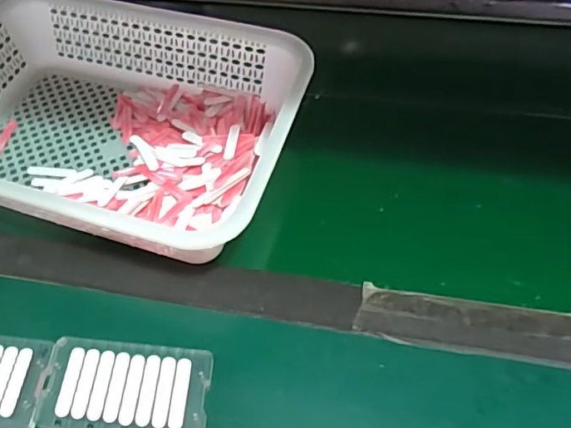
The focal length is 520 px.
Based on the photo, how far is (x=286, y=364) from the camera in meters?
0.395

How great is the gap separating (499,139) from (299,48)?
0.809 meters

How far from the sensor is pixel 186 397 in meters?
0.366

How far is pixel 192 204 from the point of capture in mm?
461

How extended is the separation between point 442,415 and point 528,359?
0.083 meters

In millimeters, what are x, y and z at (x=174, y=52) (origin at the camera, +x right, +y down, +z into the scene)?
(-122, -174, 553)

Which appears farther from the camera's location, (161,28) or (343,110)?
(343,110)

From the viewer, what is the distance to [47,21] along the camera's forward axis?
0.562 meters

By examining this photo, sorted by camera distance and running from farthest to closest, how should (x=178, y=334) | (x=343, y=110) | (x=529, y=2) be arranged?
(x=343, y=110) → (x=529, y=2) → (x=178, y=334)

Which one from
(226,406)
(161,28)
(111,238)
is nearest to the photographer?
(226,406)

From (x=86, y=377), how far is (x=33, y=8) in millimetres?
418

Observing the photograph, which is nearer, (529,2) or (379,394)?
(379,394)

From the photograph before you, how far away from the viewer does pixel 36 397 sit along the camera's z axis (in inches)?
13.99

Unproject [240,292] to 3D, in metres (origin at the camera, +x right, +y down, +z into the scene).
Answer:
(-0.039, 0.065, 0.428)

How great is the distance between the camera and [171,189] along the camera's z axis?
1.560 feet

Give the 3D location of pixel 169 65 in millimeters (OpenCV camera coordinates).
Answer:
(-130, -164, 564)

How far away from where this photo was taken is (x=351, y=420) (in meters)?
0.375

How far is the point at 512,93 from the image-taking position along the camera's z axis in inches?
45.21

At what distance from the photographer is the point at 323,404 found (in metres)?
0.379

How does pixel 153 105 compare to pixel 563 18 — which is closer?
pixel 153 105

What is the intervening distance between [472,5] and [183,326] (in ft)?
1.814

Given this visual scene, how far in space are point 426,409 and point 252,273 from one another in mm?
166

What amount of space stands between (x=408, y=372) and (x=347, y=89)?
647 mm
